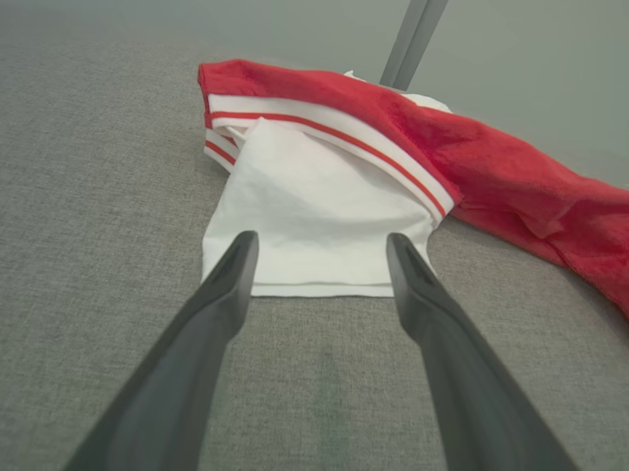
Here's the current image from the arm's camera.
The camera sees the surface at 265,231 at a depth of 16.6 cm.
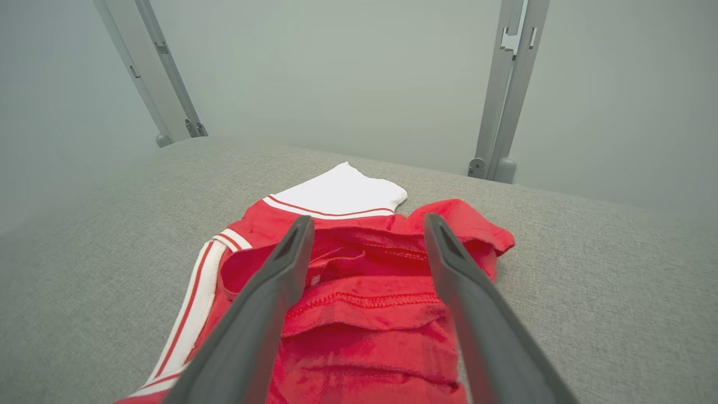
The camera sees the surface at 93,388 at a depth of 19.3 cm.
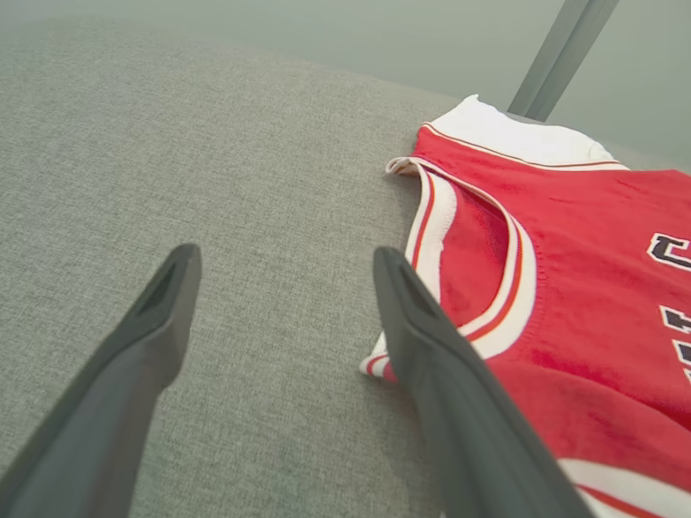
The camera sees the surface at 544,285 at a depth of 23.4 cm.
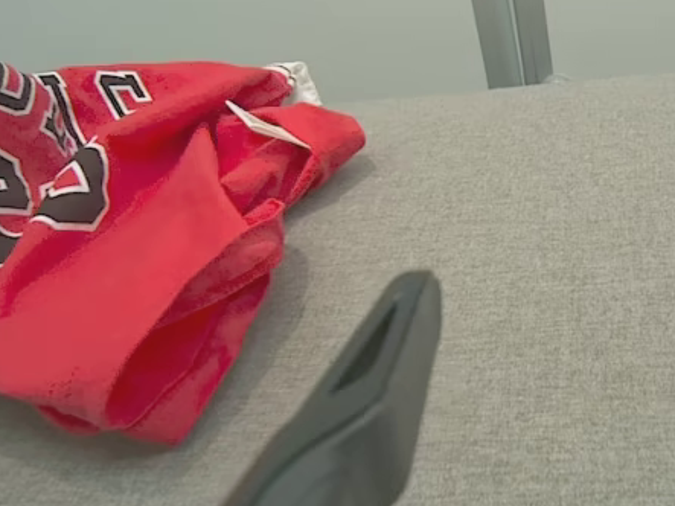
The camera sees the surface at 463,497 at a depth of 21.8 cm.
